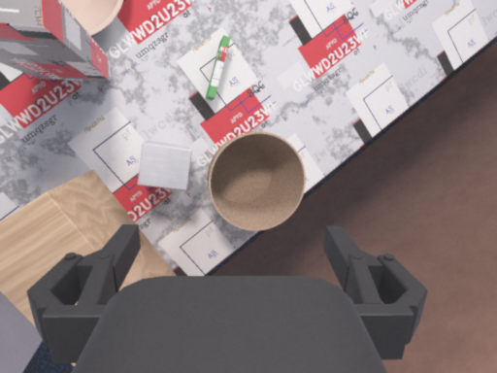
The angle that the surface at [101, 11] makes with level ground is 38 deg.
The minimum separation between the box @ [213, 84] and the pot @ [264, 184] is 5.3 cm.
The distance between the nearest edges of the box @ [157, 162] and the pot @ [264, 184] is 2.1 cm.
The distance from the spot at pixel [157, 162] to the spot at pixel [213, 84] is 12.7 cm.
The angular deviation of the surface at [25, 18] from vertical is 90 deg.
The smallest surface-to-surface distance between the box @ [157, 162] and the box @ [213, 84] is 6.5 cm.
